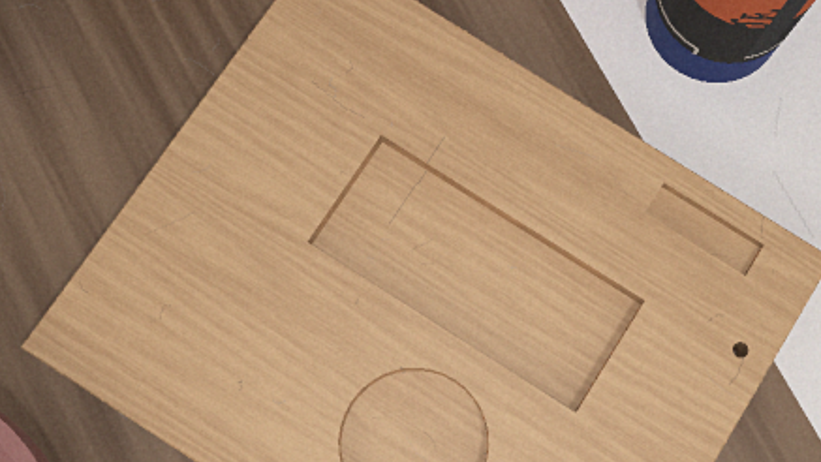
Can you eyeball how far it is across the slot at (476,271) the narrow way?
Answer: 4 centimetres.
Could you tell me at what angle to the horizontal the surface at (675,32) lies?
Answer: 89°.
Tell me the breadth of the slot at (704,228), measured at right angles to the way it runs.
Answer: 1 centimetre.
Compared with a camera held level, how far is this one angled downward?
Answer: 76°.
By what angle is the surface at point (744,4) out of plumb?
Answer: 0°.
